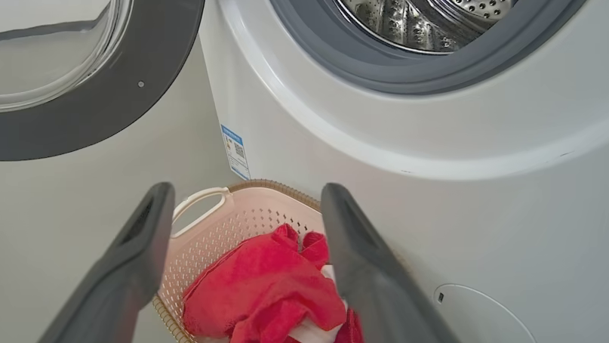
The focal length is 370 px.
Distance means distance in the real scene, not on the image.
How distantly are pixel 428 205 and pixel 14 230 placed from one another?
0.680m

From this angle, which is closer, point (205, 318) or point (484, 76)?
point (484, 76)

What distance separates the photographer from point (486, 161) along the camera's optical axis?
31.4 cm

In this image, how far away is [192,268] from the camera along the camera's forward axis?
0.475 metres

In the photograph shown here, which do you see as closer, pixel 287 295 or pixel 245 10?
pixel 287 295

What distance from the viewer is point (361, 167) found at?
40.4cm

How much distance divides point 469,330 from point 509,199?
0.584ft

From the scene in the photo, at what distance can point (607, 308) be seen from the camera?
0.295m

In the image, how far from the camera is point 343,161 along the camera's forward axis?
0.418 m

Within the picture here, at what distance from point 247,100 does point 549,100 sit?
1.096 feet

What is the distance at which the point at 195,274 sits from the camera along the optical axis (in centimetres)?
48.1

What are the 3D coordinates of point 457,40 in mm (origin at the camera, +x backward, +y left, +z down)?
(-581, -226, -197)

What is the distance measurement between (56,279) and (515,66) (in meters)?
0.625

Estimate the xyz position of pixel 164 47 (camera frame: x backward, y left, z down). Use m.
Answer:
(-0.406, 0.165, -0.147)

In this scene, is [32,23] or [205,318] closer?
[32,23]

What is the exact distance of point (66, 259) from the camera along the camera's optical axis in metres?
0.551

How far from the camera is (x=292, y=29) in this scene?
1.285ft

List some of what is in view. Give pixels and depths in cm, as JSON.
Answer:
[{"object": "washing machine", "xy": [507, 164], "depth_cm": 29.8}, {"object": "red clothes", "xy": [266, 308], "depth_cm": 33.8}, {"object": "cream basket", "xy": [207, 217], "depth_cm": 47.3}]
